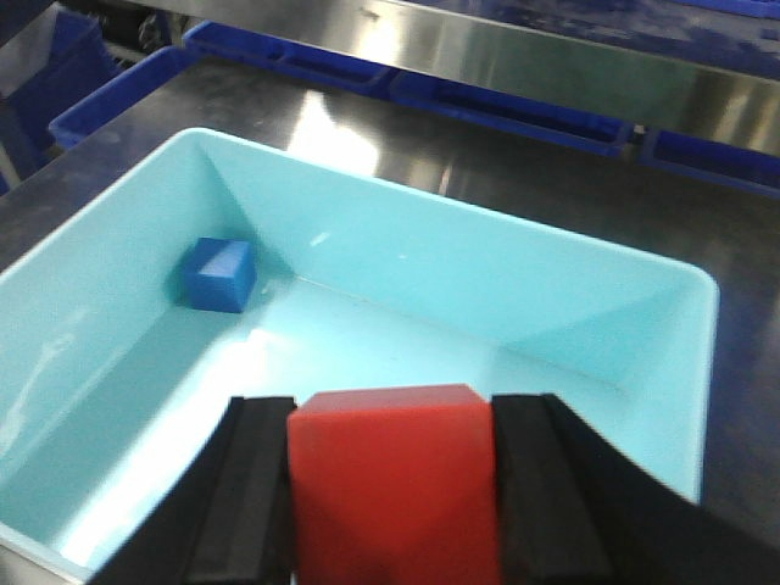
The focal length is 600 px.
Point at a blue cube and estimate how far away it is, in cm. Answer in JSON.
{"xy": [221, 274], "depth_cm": 38.0}
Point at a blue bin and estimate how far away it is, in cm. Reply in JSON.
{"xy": [123, 92], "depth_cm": 108.4}
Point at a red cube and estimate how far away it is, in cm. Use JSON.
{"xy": [394, 463], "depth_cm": 9.8}
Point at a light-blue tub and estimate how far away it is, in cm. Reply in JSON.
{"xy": [391, 285], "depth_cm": 39.7}
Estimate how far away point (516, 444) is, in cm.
9.3
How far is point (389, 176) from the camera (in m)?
0.53
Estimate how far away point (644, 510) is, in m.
0.07
